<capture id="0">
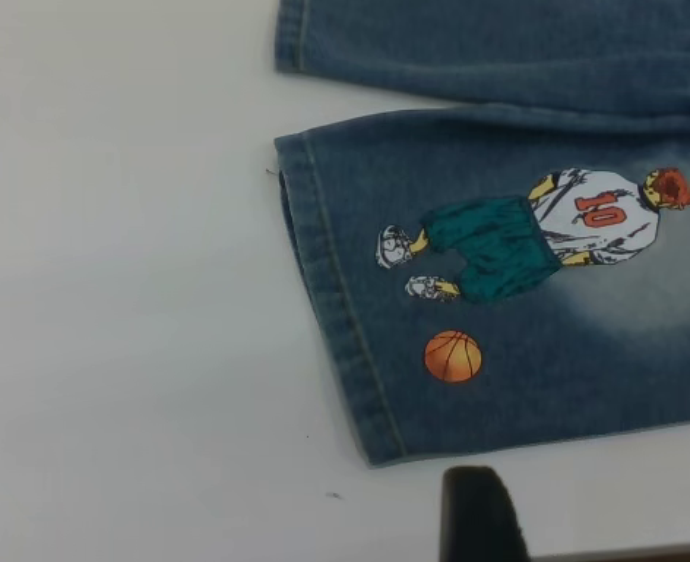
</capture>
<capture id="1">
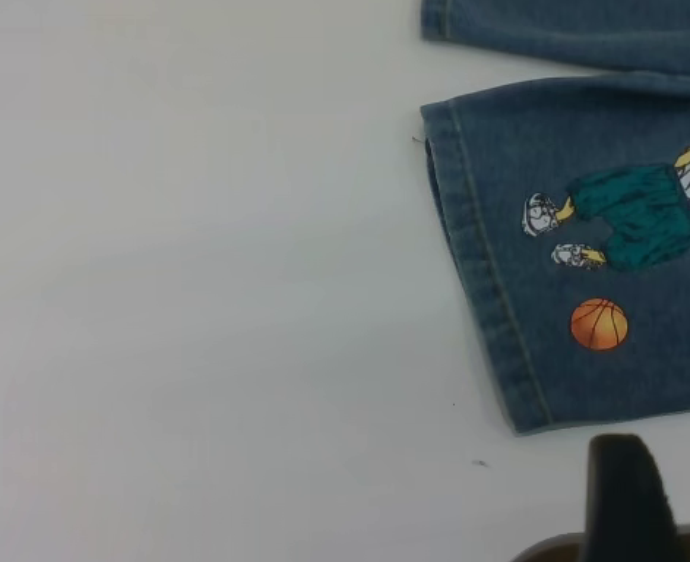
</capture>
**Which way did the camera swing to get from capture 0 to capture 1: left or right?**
left

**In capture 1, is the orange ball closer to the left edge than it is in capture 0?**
no

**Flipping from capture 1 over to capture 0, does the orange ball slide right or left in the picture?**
left

